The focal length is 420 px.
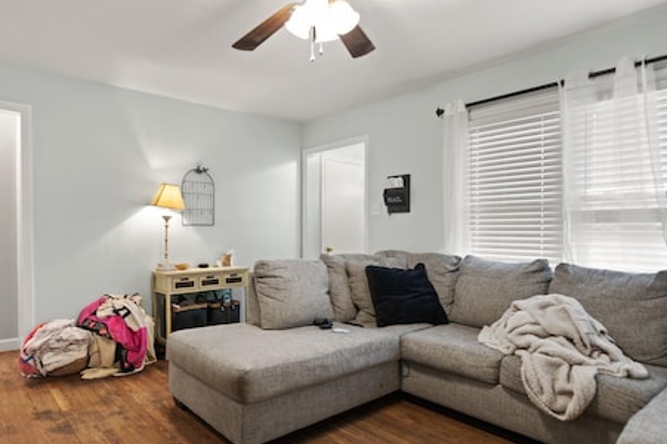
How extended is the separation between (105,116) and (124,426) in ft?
9.15

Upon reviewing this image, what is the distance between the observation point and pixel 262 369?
203cm

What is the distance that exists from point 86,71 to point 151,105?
667 millimetres

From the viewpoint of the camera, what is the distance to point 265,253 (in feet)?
16.5

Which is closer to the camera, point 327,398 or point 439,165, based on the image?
point 327,398

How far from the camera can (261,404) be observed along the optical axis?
2077 mm

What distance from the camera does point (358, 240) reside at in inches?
230

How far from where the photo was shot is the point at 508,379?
2.24 meters

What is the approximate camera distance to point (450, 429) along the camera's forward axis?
2.41 metres

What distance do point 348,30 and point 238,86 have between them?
2126 millimetres

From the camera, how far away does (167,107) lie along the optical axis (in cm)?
427

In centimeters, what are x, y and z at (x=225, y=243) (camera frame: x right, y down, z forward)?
(-121, 25, 467)

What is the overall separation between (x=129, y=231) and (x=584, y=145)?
3.89 meters

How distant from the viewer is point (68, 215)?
366 cm

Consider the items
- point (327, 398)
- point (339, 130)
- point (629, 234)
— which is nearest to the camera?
point (327, 398)

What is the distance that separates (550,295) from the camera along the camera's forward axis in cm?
256

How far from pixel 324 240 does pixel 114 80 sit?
2.93m

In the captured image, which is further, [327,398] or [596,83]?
[596,83]

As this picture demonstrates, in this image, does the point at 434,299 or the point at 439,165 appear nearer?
the point at 434,299

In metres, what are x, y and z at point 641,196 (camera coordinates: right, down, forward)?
(1.94, -0.16, 2.73)

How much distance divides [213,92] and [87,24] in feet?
4.75

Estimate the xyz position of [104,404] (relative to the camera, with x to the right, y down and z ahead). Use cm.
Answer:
(-150, 120, 268)

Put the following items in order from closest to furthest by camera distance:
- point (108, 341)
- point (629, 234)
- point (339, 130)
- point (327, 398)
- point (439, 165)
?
point (327, 398) < point (629, 234) < point (108, 341) < point (439, 165) < point (339, 130)
